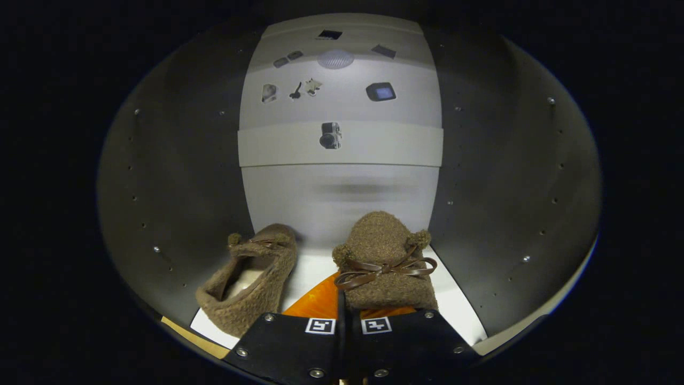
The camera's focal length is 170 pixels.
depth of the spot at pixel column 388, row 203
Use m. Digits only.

0.278

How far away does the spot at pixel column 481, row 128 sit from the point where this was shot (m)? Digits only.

0.139

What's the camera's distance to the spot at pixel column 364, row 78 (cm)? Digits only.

20.9

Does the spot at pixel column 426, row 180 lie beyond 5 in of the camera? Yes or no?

yes

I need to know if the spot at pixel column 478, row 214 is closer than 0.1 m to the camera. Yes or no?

no

